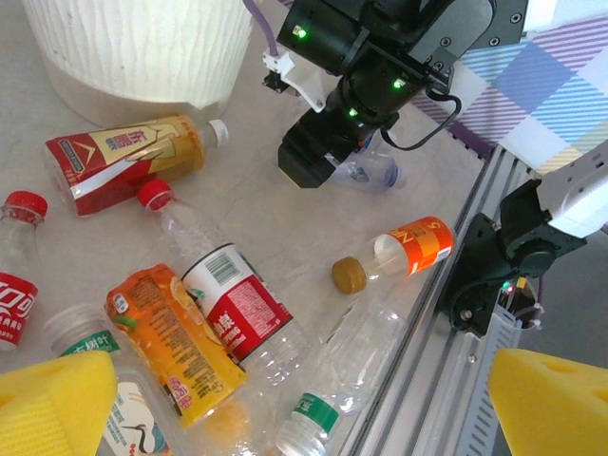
Straight-line range from the fingertips to the dull gold cap: 31.4 cm.
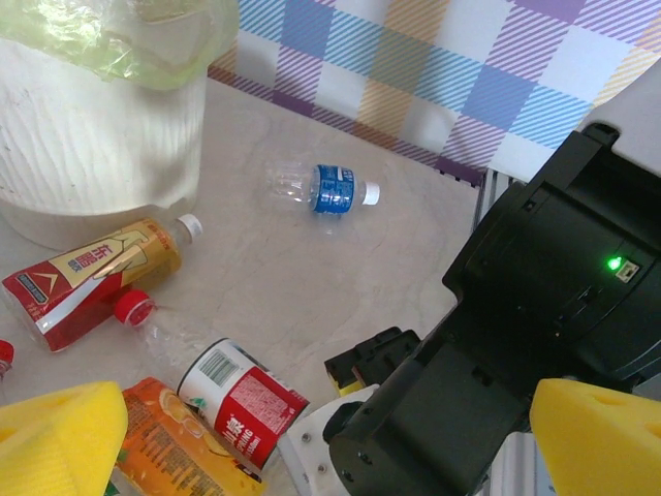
Straight-line range from the fingertips to the blue-labelled bottle located at (x=322, y=188): 44.0 cm.
